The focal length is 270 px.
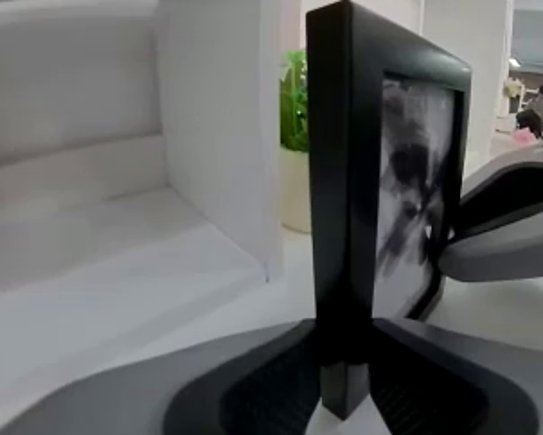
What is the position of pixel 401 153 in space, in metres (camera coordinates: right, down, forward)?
(0.049, -0.024, 0.093)

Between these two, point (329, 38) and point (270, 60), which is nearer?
point (329, 38)

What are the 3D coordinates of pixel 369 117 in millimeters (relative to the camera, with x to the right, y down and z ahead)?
(29, -30, 75)

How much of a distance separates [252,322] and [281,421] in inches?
3.66

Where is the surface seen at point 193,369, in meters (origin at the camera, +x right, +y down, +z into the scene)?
(-0.022, 0.040, 0.070)

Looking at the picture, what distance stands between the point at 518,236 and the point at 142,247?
27.3 cm

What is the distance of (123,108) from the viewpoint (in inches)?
12.33

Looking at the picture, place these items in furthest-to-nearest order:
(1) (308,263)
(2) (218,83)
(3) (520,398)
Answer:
1. (1) (308,263)
2. (2) (218,83)
3. (3) (520,398)

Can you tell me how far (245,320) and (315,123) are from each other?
0.447ft

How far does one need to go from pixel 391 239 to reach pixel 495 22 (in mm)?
777

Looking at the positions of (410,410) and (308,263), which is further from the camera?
(308,263)

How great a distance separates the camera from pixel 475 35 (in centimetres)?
47.9

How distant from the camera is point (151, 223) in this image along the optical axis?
0.900ft

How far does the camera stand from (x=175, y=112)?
28.1 centimetres

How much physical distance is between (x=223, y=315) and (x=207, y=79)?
170mm

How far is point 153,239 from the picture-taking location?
0.248 meters

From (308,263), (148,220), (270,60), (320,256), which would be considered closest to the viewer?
(320,256)

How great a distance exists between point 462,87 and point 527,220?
8.0 centimetres

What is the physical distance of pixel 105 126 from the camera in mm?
309

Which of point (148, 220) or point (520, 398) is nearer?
point (520, 398)

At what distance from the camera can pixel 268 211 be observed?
0.182 meters

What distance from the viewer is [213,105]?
0.200m

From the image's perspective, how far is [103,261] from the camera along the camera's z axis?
224mm
